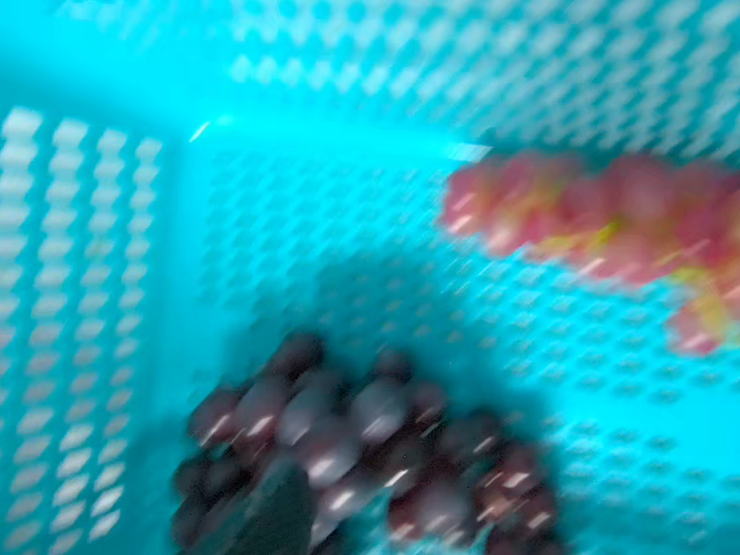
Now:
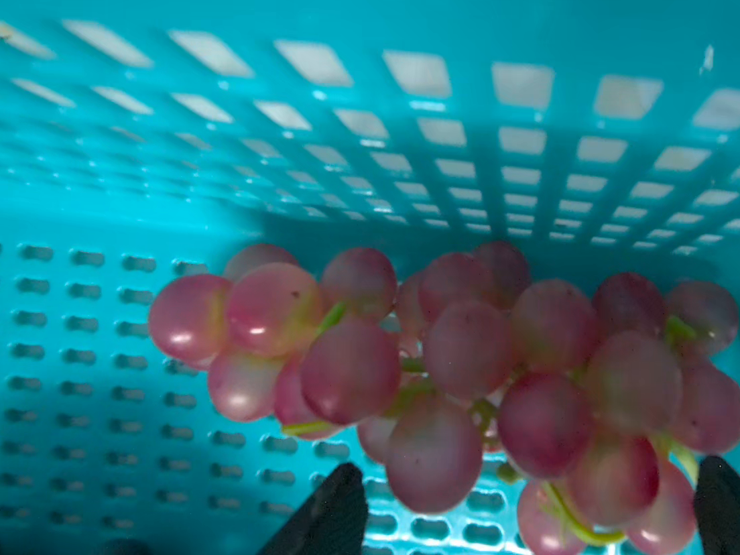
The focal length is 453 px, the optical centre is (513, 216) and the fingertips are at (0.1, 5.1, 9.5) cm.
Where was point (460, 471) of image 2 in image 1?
[641, 271]
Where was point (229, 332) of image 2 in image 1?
[494, 198]
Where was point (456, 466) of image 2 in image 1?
[639, 267]
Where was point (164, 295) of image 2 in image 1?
[450, 180]
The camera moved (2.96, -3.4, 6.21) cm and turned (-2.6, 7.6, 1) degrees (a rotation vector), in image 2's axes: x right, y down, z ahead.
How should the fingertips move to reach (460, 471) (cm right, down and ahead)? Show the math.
Match in image 1: (641, 271)
Lens distortion: small
With the camera's turn undone = (641, 271) rotated by (2.6, -7.6, -1) degrees = (578, 247)
Disparity in y = 247 - 471 = -224 px
Pixels from centre = 247 - 216 = 31 px
Depth = (focal length * move down - pixels from centre * move ahead) / disparity = (453 * (-3.4) - 31 * 6.21) / (-224) = (-1540.2 - 192.51) / (-224) = -1732.71 / (-224) = 7.7 cm
Right of the camera ≈ -0.9 cm
Down from the camera ≈ 4.1 cm
From the fingertips = (right, down, depth) - fingertips = (-0.9, 4.1, 7.7) - (0.1, 5.1, 9.5) = (-1.0, -1.0, -1.8) cm
Would the fingertips close on that exact spot? maybe
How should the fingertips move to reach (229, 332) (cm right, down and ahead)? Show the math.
Match in image 1: (494, 198)
Lens distortion: small
With the camera's turn undone = (494, 198) rotated by (2.6, -7.6, -1) degrees = (432, 178)
Disparity in x = 432 - 229 = 203 px
Pixels from centre = 432 - 513 = -81 px
Depth = (focal length * move right - pixels from centre * move ahead) / disparity = (453 * 2.96 - (-81) * 6.21) / 203 = (1340.88 - (-503.01)) / 203 = 1843.89 / 203 = 9.1 cm
Right of the camera = (x - centre x) * depth / focal length = (229 - 513) * 9.1 / 453 = -5.7 cm
Down from the camera = (y - centre y) * depth / focal length = (332 - 216) * 9.1 / 453 = 2.3 cm
From the fingertips = (right, down, depth) - fingertips = (-5.7, 2.3, 9.1) - (0.1, 5.1, 9.5) = (-5.8, -2.8, -0.4) cm
Would the fingertips close on that exact spot? no
